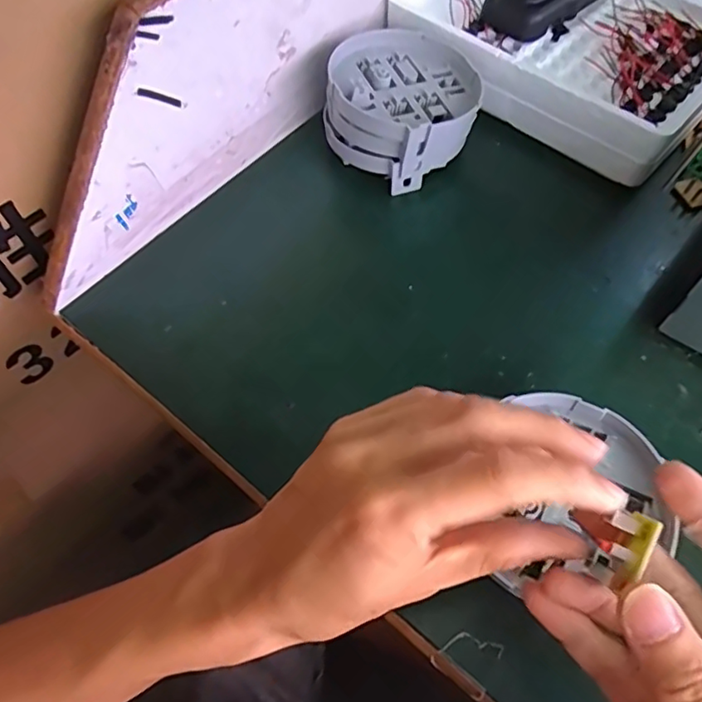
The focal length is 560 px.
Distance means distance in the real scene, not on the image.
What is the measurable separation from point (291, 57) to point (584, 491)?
1.133 ft

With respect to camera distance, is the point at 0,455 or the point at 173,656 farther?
the point at 0,455

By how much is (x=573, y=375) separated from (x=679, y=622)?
177 millimetres

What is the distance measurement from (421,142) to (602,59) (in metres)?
0.159

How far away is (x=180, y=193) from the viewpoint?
380 millimetres

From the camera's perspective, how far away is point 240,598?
22.3 centimetres

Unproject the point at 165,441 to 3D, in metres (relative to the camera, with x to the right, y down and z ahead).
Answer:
(-0.232, 0.113, 0.706)

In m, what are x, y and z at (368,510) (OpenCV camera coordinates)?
(0.005, 0.052, 0.182)

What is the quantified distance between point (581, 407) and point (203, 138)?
28.7cm

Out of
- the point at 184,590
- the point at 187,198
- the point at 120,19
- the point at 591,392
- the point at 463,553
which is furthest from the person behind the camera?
the point at 187,198

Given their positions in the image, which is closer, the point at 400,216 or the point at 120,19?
the point at 120,19

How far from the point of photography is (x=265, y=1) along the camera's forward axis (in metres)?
0.346

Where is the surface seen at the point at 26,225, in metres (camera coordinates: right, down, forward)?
(-0.205, -0.079, 0.356)

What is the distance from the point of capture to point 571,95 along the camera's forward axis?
0.386 m

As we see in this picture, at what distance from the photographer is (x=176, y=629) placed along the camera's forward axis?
0.741 ft

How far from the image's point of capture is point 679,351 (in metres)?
0.340

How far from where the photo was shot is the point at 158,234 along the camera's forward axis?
1.262 ft

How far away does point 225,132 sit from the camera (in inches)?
15.03

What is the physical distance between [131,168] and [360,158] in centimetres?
15.9

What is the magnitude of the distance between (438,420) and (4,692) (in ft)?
0.719

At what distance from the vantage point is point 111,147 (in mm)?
316

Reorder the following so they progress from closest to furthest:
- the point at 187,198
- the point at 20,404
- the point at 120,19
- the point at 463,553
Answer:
the point at 463,553 < the point at 120,19 < the point at 187,198 < the point at 20,404

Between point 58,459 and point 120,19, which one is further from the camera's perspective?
point 58,459
